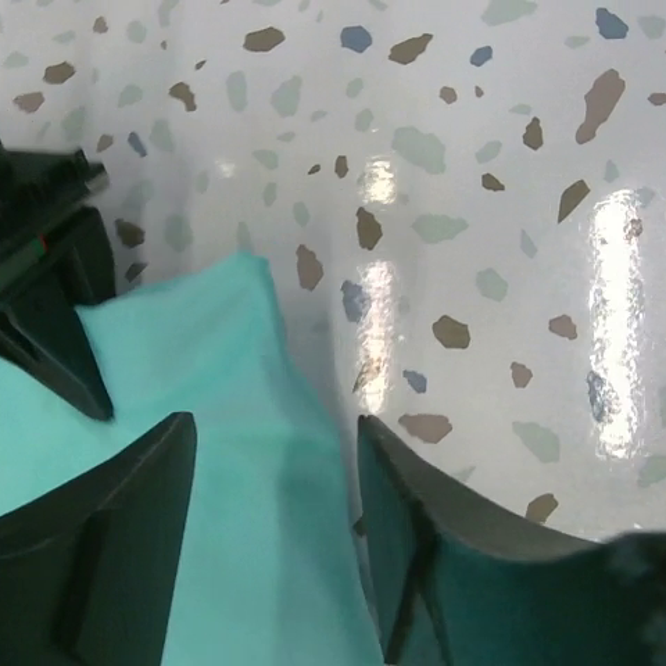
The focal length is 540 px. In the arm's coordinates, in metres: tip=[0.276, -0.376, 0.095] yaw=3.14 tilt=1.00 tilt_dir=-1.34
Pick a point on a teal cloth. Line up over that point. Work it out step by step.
Teal cloth: pixel (269, 593)
Where the gripper would land: (350, 418)
Error right in the image ≈ -0.030 m
Error up in the image ≈ -0.069 m
Image right, in the arm's axes = (cos(yaw), sin(yaw)) = (cos(3.14), sin(3.14)) = (-1.000, 0.002)
Image up, in the arm's axes = (-sin(yaw), cos(yaw)) = (-0.002, -1.000)
Move = error right · image right + error up · image up = -0.030 · (-1.000, 0.002) + (-0.069) · (-0.002, -1.000) = (0.030, 0.069) m
Target = tip + move = (0.276, -0.376) + (0.030, 0.069) = (0.306, -0.307) m
Distance to move = √(0.030² + 0.069²) = 0.075 m
Lined up before moving (within 0.02 m)? 0.075 ≥ 0.02, so no
